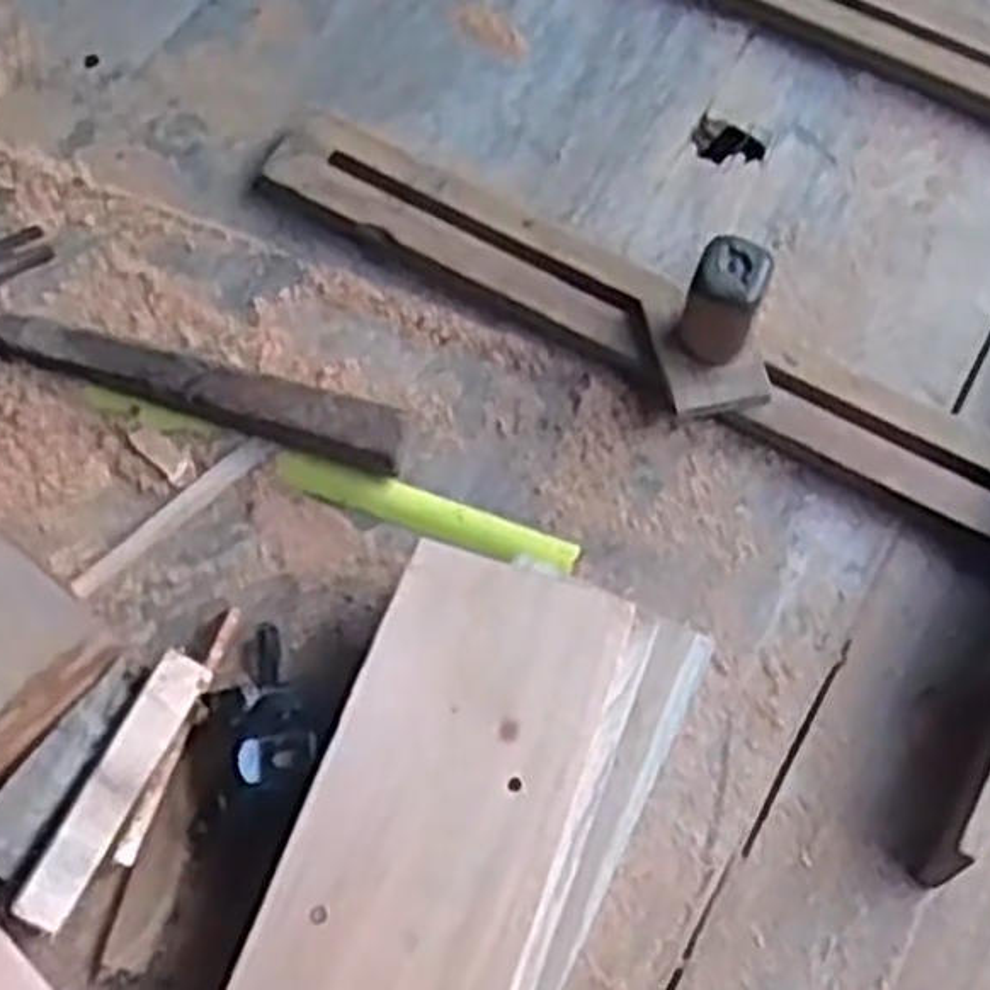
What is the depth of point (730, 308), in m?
0.62
